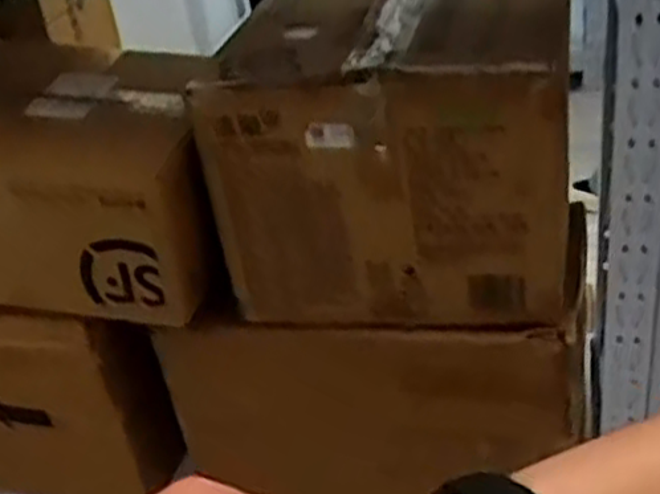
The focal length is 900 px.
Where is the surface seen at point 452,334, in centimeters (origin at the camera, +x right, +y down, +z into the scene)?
(13.9, 9.9, 101.3)

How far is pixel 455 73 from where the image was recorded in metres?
0.877

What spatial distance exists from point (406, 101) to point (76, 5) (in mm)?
866

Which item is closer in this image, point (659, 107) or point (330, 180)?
point (659, 107)

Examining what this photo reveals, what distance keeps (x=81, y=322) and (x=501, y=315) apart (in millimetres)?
497

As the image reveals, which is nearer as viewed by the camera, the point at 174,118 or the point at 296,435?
the point at 174,118

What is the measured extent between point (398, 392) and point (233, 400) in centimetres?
20.3

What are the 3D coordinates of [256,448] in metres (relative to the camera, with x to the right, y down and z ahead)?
(-0.092, 0.253, 1.130)

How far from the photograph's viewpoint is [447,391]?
103.7 centimetres

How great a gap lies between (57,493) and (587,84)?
67.24 inches

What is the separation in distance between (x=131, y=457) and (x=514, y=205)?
2.092ft

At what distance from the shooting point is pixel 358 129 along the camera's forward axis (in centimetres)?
89.6

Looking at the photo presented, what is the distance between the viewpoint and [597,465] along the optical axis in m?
0.372

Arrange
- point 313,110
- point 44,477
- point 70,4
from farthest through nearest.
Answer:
point 70,4 > point 44,477 > point 313,110

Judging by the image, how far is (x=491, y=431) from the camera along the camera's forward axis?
104.2cm

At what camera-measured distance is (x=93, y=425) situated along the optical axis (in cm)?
119.2

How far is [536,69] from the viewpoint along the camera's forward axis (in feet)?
2.780

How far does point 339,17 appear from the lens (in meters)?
1.158

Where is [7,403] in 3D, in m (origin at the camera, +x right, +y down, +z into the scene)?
(-0.423, 0.206, 1.201)

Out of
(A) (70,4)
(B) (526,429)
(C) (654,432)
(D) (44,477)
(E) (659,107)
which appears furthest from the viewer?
(A) (70,4)

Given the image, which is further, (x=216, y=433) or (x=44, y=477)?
(x=44, y=477)

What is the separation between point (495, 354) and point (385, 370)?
129mm

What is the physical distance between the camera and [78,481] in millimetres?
1269
